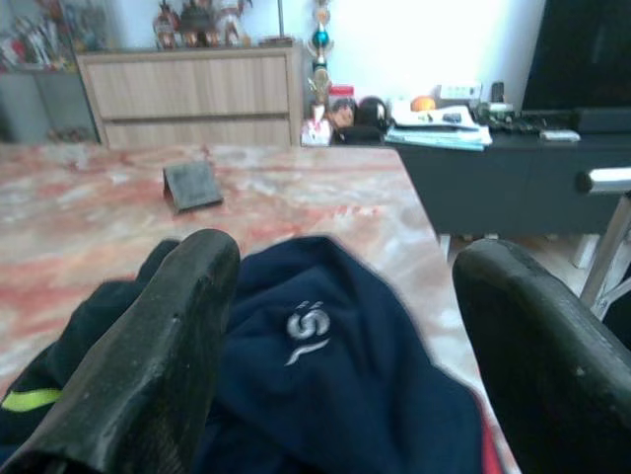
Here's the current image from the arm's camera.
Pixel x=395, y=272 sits 35 centimetres from the camera.
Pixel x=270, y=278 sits 28 centimetres from the camera.
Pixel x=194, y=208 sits 48 centimetres from the camera.
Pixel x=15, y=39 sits 124 centimetres from the camera.
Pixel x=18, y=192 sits 56 centimetres from the camera.
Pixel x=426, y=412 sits 19 centimetres from the camera.
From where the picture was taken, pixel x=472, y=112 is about 152 centimetres away.
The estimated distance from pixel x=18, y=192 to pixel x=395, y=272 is 54 centimetres.
